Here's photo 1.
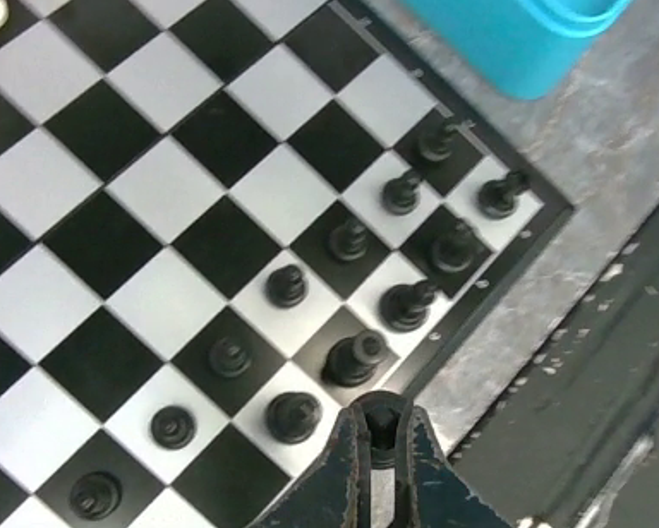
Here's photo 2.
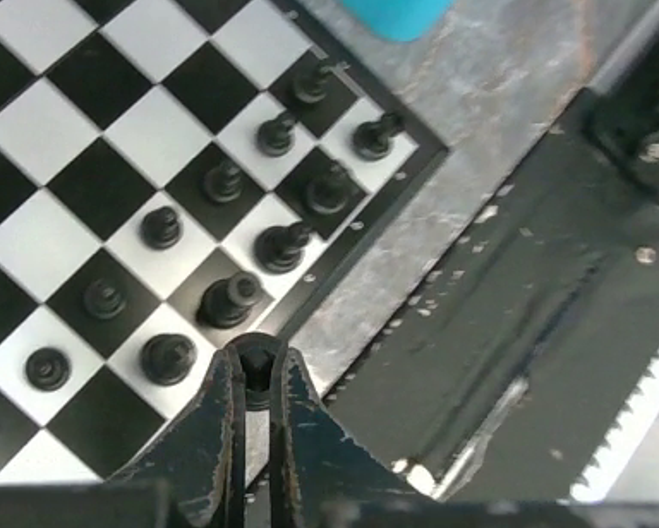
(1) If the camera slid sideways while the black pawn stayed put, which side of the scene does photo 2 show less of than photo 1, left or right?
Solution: left
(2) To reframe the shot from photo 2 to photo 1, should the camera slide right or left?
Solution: left
